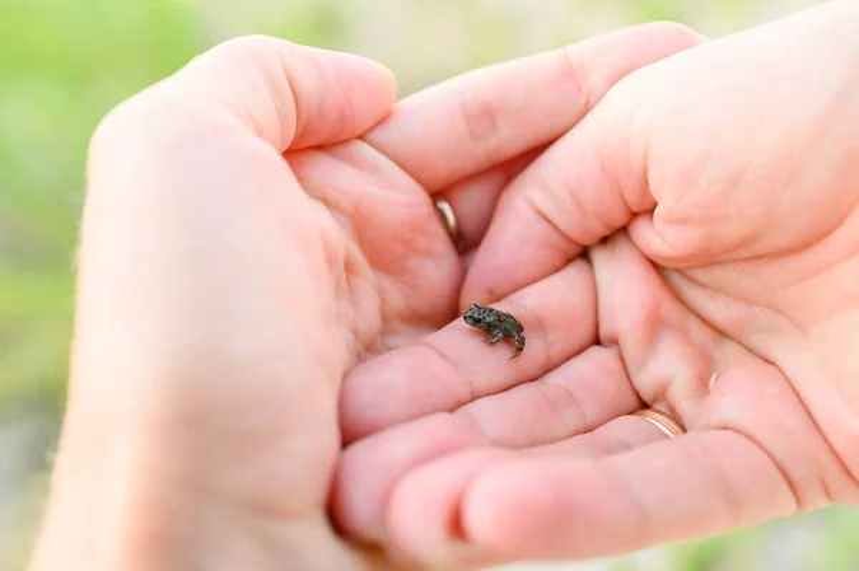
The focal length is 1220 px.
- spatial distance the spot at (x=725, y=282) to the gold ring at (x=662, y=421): 3.9 centimeters.
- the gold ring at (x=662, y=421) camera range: 27.5 centimeters.
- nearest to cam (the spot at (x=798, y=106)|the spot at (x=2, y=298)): The spot at (x=798, y=106).
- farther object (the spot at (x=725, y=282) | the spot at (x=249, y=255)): The spot at (x=725, y=282).
